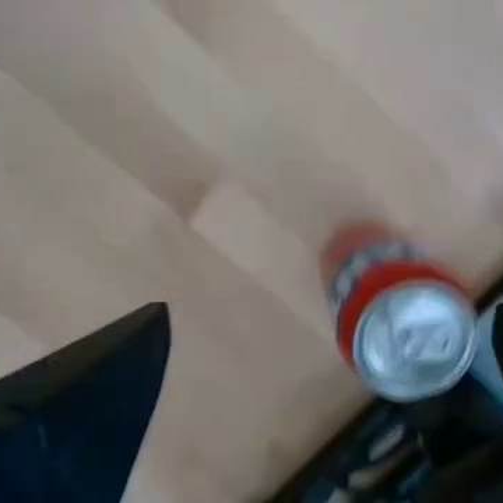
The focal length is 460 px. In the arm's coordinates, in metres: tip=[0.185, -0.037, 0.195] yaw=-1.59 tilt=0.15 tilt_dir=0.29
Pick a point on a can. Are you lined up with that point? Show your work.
Can: at (398, 299)
Spot straight below the gripper: (325, 214)
Error right in the picture ≈ 0.029 m
Error up in the picture ≈ -0.020 m
Picture right, in the arm's axes = (cos(yaw), sin(yaw)) = (cos(-1.59), sin(-1.59)) = (-0.019, -1.000)
Picture up, in the arm's axes = (-sin(yaw), cos(yaw)) = (1.000, -0.019)
Move = error right × picture right + error up × picture up = 0.029 × (-0.019, -1.000) + (-0.020) × (1.000, -0.019) = (-0.021, -0.029) m
New position = tip + move = (0.185, -0.037) + (-0.021, -0.029) = (0.164, -0.066) m
Distance to move = √((-0.021)² + (-0.029)²) = 0.036 m
Lined up (within 0.02 m)? 0.036 ≥ 0.02, so no
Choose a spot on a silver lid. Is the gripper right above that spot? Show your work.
Silver lid: at (414, 337)
Spot straight below the gripper: (325, 214)
Error right in the picture ≈ 0.038 m
Error up in the picture ≈ -0.038 m
Picture right, in the arm's axes = (cos(yaw), sin(yaw)) = (cos(-1.59), sin(-1.59)) = (-0.019, -1.000)
Picture up, in the arm's axes = (-sin(yaw), cos(yaw)) = (1.000, -0.019)
Move = error right × picture right + error up × picture up = 0.038 × (-0.019, -1.000) + (-0.038) × (1.000, -0.019) = (-0.039, -0.037) m
New position = tip + move = (0.185, -0.037) + (-0.039, -0.037) = (0.146, -0.074) m
Distance to move = √((-0.039)² + (-0.037)²) = 0.054 m
Lined up (within 0.02 m)? 0.054 ≥ 0.02, so no
